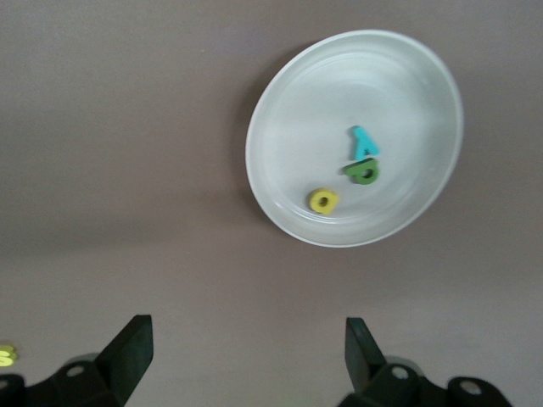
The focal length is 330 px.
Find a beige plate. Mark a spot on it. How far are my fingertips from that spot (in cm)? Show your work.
Where the fingertips would meet: at (252, 324), depth ≈ 16.4 cm
Beige plate: at (288, 94), depth ≈ 28.0 cm
Ahead = object depth − fingertip depth = 28.0 − 16.4 = 11.6 cm
Right of the fingertips ≈ 2.4 cm
Down from the fingertips ≈ -15.4 cm
Distance = √(ahead² + right² + down²) = √(11.6² + 2.4² + (-15.4)²) = 19.4 cm
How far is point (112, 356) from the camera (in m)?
0.113
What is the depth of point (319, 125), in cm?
29.9
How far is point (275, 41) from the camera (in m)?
0.269
